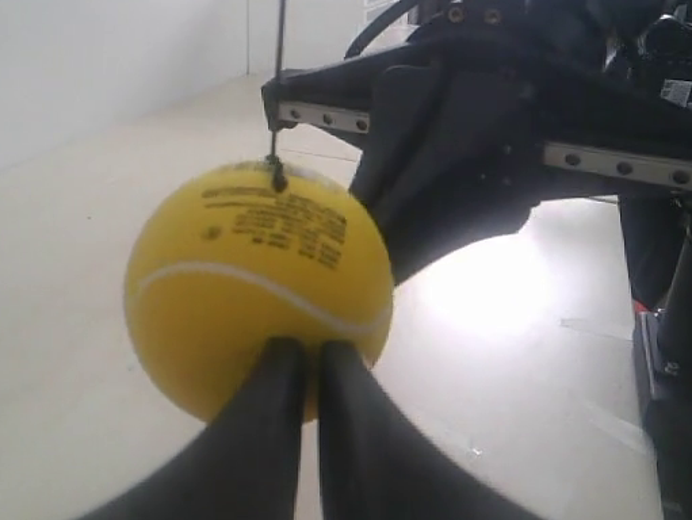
| the spot at x=251, y=7 depth estimate (inches) | 48 |
| distance from the spot at x=251, y=7 to the spot at x=206, y=270 (inches) | 47 |
| line length the spot at x=69, y=122 to the spot at x=14, y=308 (inches) | 16 |
| the spot at x=14, y=308/the spot at x=206, y=270 farther from lens | spot at x=14, y=308 |
| front-most of the spot at x=379, y=503, the spot at x=249, y=79 | spot at x=379, y=503 |
| nearer to lens (the spot at x=622, y=291 / the spot at x=69, y=122) | spot at x=622, y=291 |
| the spot at x=622, y=291 distance from the spot at x=379, y=503 (inches) | 23 |
